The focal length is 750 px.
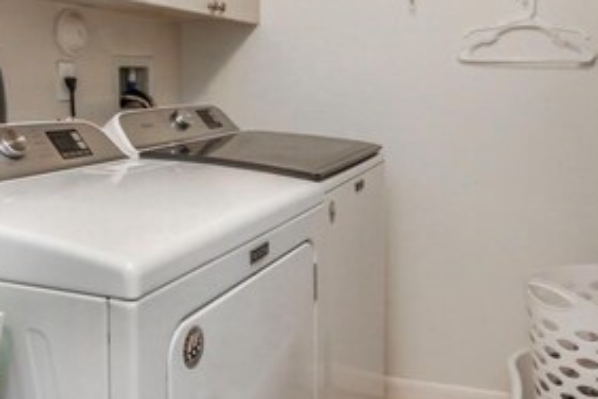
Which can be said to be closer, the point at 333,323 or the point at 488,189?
the point at 333,323

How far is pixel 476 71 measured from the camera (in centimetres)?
279

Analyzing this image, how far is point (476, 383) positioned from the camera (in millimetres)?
2931

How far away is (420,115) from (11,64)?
1.52m

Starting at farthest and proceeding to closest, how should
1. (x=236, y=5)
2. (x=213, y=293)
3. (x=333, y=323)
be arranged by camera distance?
(x=236, y=5), (x=333, y=323), (x=213, y=293)

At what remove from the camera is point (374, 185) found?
2373mm

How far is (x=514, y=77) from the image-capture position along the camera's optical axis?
2757 millimetres

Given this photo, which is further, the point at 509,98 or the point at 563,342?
the point at 509,98

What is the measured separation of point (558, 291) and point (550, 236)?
2.08ft

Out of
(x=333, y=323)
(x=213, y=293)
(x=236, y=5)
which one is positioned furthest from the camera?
(x=236, y=5)

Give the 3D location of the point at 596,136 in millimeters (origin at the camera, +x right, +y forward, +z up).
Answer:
(1021, 2710, 216)

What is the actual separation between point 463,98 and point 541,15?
379 mm

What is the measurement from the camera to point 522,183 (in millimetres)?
2802

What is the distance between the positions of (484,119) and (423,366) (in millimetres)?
972

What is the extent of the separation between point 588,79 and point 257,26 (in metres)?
1.22

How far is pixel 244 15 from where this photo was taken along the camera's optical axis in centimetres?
281

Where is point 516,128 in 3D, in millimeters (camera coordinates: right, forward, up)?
(770, 2781, 255)

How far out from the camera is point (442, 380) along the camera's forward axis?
2961 mm

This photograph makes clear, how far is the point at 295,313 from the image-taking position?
1.55 m

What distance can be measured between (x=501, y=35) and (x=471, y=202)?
611 millimetres

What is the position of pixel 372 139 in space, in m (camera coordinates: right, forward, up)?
(0.27, 2.92, 0.23)

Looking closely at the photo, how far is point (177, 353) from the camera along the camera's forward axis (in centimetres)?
106
